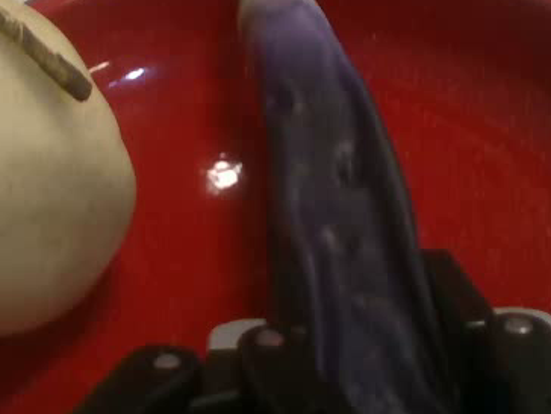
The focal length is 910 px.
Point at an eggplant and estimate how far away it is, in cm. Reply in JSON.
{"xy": [347, 257], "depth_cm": 17.5}
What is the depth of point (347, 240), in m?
0.18
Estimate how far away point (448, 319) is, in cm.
15.7
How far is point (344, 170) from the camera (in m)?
0.19
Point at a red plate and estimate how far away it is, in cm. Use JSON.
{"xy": [529, 105], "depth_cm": 26.6}
